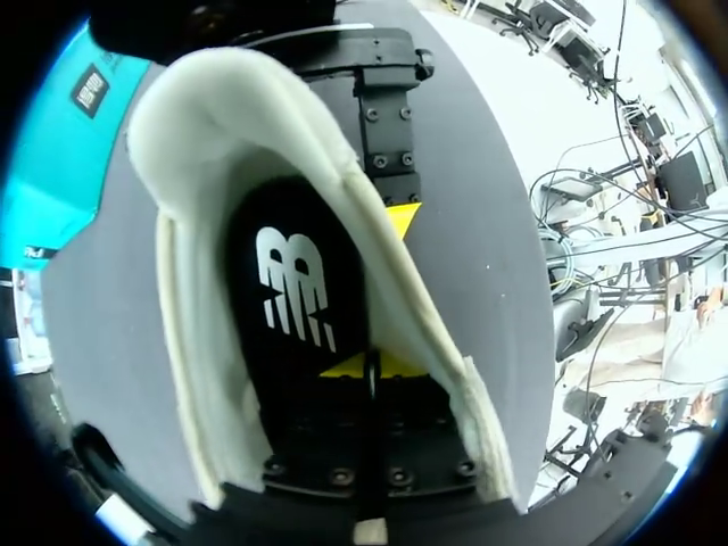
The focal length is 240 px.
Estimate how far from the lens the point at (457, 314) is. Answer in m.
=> 0.152 metres
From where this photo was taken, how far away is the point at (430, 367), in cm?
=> 8.4 centimetres
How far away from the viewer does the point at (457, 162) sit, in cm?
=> 16.3 centimetres
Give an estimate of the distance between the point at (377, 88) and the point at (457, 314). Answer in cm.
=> 14.0 centimetres
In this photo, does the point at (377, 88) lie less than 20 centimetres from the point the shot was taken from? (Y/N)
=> Y
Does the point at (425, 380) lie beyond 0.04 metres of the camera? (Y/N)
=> Y
